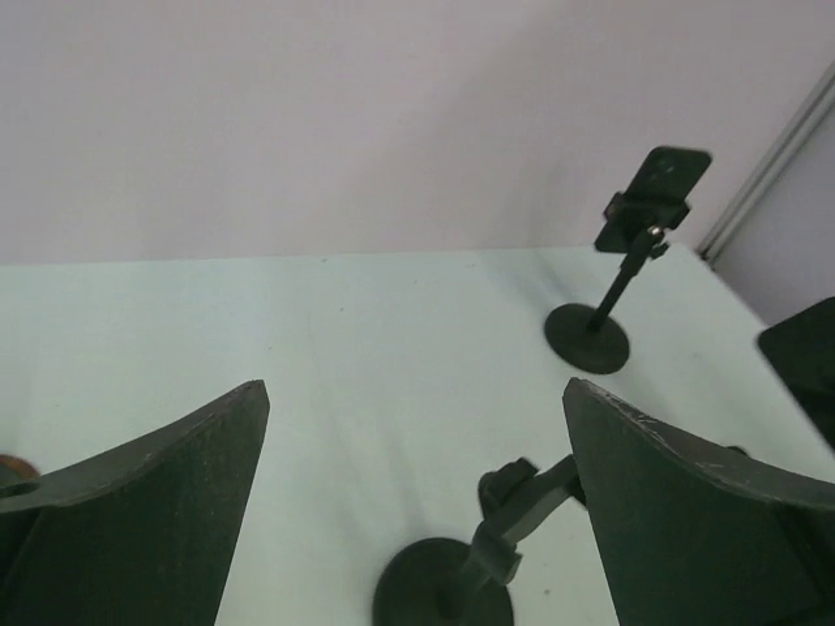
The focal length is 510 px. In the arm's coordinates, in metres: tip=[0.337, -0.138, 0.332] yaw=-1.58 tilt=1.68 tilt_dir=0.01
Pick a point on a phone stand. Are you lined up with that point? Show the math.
Phone stand: at (485, 548)
Spot straight below the gripper: below the image
Error right in the image ≈ 0.059 m
Error up in the image ≈ 0.004 m
Image right, in the arm's axes = (cos(yaw), sin(yaw)) = (cos(-1.58), sin(-1.58)) = (-0.009, -1.000)
Image up, in the arm's axes = (-sin(yaw), cos(yaw)) = (1.000, -0.009)
Move = error right × image right + error up × image up = 0.059 × (-0.009, -1.000) + 0.004 × (1.000, -0.009) = (0.003, -0.059) m
Target = tip + move = (0.337, -0.138) + (0.003, -0.059) = (0.340, -0.197) m
Distance to move = √(0.003² + (-0.059)²) = 0.059 m
Lined up (within 0.02 m)? 0.059 ≥ 0.02, so no
